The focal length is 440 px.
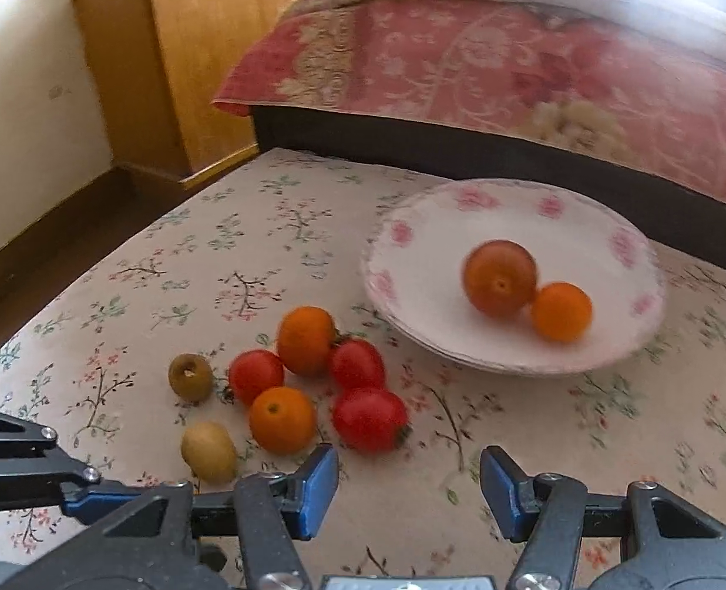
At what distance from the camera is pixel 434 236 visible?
30.0 cm

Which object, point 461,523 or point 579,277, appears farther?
point 579,277

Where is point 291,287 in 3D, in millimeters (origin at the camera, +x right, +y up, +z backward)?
(-49, 6, -298)

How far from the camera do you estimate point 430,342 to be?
0.657 feet

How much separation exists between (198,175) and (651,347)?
0.850 meters

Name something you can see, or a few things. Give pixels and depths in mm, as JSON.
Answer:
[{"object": "dark orange-red fruit", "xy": [500, 277], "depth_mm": 224}, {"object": "wooden cabinet", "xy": [193, 51], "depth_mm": 706}, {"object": "pink floral quilt", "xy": [581, 80], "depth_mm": 278}, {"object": "floral white plate", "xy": [422, 251], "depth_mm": 291}, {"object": "small orange", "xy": [561, 311], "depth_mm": 210}, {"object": "floral tablecloth", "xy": [698, 427], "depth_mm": 172}]

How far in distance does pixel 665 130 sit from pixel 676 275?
0.360 feet

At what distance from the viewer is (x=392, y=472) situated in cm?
18.8

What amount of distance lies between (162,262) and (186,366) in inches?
6.13

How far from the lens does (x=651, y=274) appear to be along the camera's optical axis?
0.221m

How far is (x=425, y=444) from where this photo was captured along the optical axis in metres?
0.197

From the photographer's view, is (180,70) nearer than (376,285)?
No

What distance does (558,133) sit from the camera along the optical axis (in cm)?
30.4

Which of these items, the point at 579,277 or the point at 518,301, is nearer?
the point at 518,301

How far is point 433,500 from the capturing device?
0.572ft

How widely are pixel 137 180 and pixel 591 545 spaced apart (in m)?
1.203

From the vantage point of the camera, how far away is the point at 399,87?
14.83 inches

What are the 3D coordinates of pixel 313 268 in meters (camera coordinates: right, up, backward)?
(-0.035, 0.019, -0.311)
